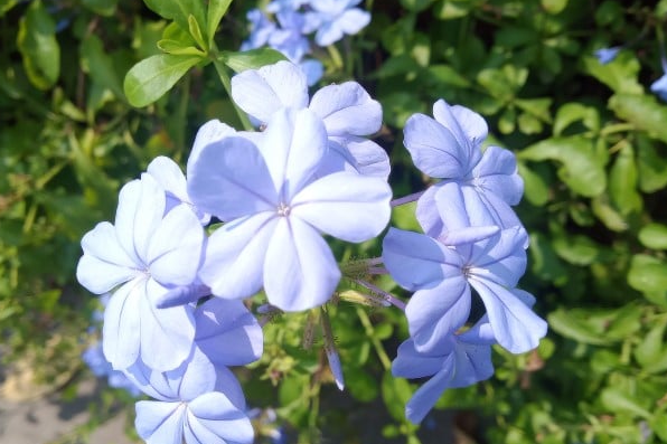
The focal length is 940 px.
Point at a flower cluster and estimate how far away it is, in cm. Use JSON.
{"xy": [296, 258], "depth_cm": 13.1}
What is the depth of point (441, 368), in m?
0.145
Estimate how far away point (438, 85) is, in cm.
23.5
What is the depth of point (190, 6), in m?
0.159
